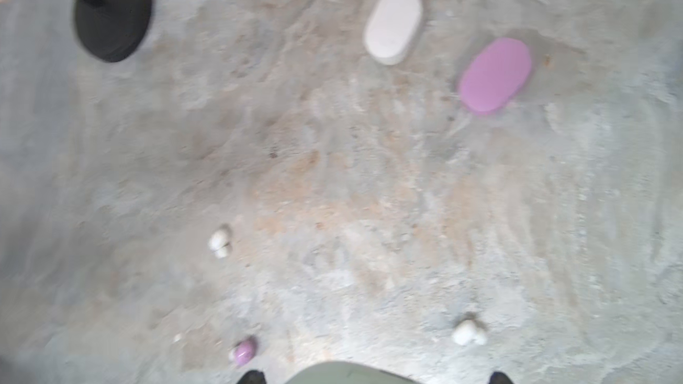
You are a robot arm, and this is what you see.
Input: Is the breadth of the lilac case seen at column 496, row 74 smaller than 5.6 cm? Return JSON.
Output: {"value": true}
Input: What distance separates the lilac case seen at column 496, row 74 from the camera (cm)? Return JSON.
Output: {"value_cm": 27.8}
